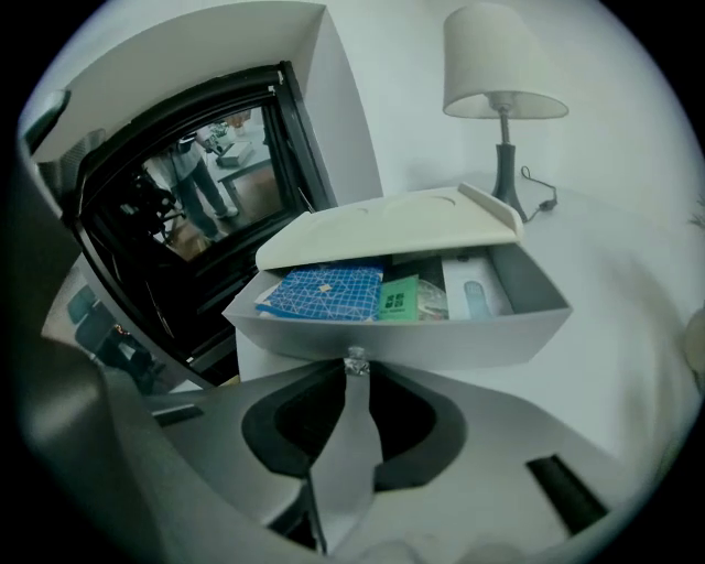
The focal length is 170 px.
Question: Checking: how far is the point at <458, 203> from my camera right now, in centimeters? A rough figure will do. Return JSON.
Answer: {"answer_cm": 15}

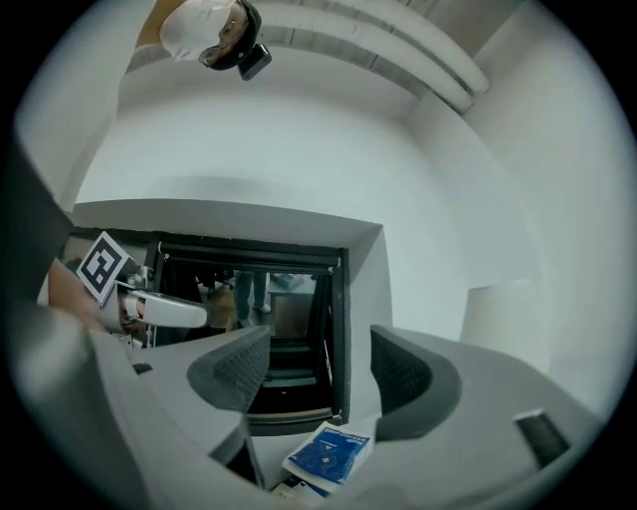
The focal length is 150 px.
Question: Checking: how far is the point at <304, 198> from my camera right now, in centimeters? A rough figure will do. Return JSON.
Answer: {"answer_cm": 43}

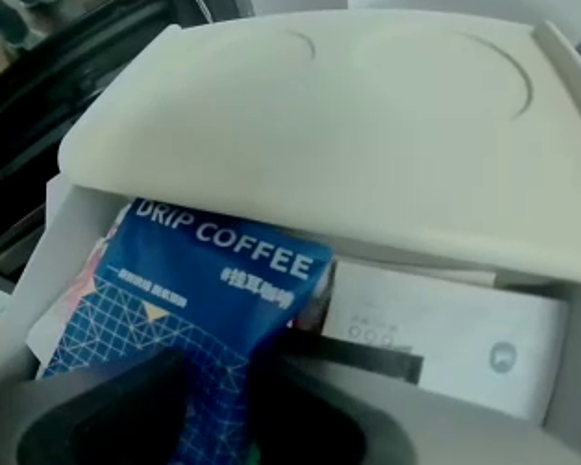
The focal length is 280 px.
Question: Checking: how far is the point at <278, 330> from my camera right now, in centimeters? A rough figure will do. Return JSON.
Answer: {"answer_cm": 10}

